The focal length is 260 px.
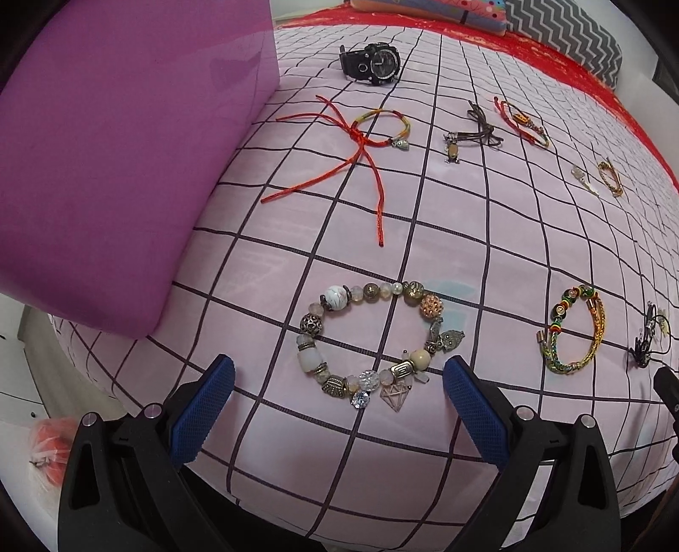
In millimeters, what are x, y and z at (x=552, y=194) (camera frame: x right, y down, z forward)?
(174, -73, 151)

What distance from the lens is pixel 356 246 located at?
0.136 metres

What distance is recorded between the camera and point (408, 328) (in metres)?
0.118

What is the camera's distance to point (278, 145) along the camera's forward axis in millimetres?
172

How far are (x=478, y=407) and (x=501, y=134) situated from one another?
23.8 cm

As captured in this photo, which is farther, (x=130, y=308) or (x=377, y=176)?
(x=377, y=176)

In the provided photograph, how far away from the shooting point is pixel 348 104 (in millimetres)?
196

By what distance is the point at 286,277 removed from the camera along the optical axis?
13.0 centimetres

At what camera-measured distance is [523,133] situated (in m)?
0.179

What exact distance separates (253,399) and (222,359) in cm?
2.4

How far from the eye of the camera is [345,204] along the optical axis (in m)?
0.146

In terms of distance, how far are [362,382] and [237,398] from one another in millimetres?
59

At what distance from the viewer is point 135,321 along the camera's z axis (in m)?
0.107

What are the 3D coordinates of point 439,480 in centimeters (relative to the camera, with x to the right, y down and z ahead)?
(4.5, 8.8, 8.7)

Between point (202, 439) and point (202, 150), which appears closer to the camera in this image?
point (202, 439)

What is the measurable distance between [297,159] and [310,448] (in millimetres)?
172

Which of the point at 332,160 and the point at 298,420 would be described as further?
the point at 332,160

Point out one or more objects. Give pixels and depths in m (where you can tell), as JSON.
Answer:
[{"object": "purple plastic bin", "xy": [115, 161]}, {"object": "beaded charm bracelet", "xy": [369, 339]}, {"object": "black watch", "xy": [374, 63], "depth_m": 0.203}, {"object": "red string bracelet", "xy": [366, 135]}, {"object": "pink checked bedsheet", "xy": [466, 238], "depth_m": 0.136}]
